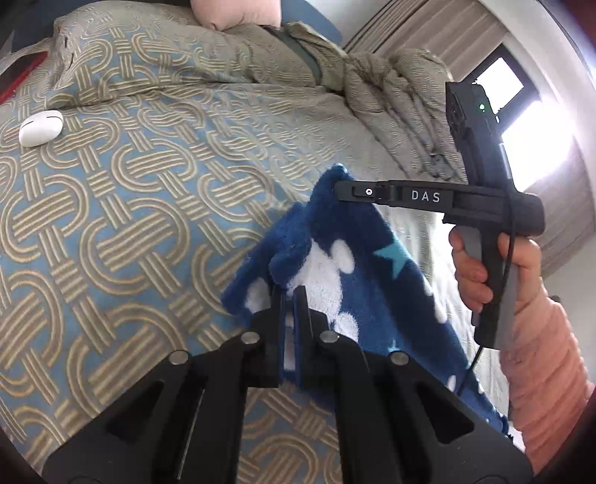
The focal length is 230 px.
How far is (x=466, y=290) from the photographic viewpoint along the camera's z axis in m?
0.157

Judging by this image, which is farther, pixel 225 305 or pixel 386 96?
pixel 386 96

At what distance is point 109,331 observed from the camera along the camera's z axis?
4.08 inches

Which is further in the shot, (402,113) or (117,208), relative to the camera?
(402,113)

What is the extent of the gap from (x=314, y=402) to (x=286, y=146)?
0.339 m

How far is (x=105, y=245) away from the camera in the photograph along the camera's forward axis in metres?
0.128

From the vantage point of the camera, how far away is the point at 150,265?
0.145 metres

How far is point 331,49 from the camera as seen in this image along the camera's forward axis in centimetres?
66.4

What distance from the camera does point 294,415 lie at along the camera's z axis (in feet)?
0.470

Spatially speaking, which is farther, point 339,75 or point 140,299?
point 339,75

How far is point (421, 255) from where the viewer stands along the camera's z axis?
0.475 m

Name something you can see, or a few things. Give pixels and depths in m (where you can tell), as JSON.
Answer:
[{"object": "small white case", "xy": [40, 127]}, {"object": "crumpled blanket", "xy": [391, 86], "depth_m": 0.653}, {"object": "pants", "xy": [350, 260]}]

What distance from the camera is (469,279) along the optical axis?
0.154 metres

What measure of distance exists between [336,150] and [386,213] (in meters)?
0.168

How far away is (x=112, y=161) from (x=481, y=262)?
0.346 meters

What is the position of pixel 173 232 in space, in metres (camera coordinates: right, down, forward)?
(-0.097, -0.005, 0.169)

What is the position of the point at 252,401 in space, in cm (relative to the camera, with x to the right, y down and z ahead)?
(-2.9, 11.9, 13.5)

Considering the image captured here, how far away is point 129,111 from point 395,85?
0.839 meters
